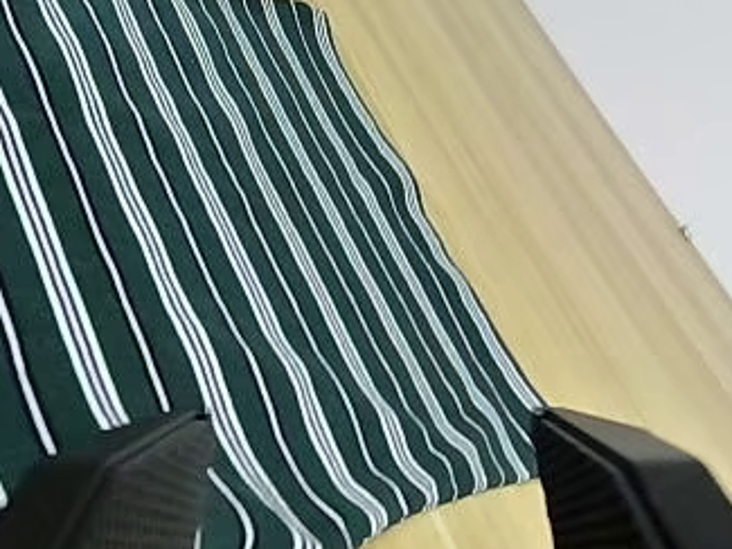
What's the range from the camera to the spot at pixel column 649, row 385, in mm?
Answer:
Around 426 millimeters
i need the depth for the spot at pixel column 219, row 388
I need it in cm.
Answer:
Around 20.3 centimeters
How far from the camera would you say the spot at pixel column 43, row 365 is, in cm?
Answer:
Around 17.1 centimeters
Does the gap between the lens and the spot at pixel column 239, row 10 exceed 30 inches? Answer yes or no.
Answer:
No
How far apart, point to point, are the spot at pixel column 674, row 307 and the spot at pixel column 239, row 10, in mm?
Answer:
Around 388 millimeters
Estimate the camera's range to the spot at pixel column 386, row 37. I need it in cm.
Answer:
Around 49.5 centimeters
